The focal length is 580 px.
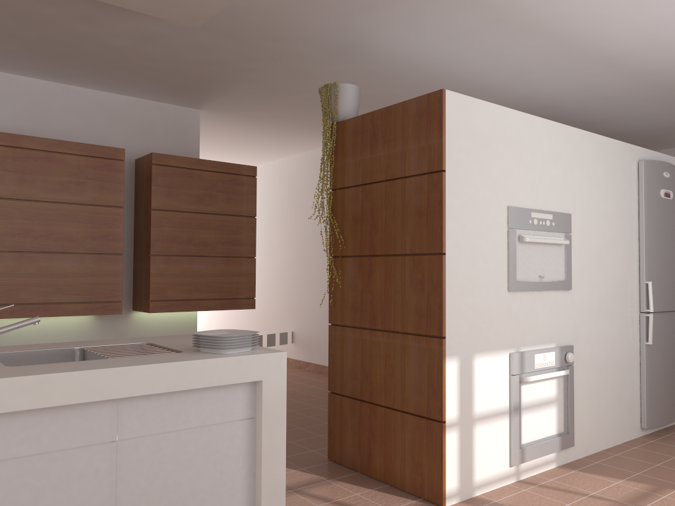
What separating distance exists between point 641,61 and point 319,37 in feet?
6.96

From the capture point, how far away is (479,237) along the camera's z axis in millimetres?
2970

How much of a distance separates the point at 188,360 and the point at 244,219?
290 cm

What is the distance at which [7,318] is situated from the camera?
376cm

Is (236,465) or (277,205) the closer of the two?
(236,465)

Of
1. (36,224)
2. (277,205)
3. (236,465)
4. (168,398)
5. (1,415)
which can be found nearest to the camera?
(1,415)

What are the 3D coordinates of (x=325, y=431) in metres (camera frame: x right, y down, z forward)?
(-0.08, 1.24, 4.06)

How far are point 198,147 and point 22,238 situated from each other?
1.68 m

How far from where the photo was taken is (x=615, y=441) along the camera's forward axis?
12.4 feet

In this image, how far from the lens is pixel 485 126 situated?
302 cm

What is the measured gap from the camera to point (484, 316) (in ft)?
9.77

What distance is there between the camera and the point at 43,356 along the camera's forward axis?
2.30 metres

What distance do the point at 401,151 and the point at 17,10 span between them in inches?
86.0

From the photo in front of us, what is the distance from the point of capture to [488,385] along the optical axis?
2.98 m

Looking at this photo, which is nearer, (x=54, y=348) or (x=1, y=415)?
(x=1, y=415)

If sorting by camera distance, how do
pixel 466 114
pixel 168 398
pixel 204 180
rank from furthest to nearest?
pixel 204 180
pixel 466 114
pixel 168 398

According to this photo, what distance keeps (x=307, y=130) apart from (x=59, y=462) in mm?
4381

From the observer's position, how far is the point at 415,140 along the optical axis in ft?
9.71

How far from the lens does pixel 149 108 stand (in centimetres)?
475

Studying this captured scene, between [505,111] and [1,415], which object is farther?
[505,111]

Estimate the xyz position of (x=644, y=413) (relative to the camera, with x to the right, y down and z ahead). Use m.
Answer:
(2.09, 1.09, 3.98)

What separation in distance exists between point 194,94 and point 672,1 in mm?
3248

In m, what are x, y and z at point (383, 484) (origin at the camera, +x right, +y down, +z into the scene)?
(0.24, 1.21, 3.06)
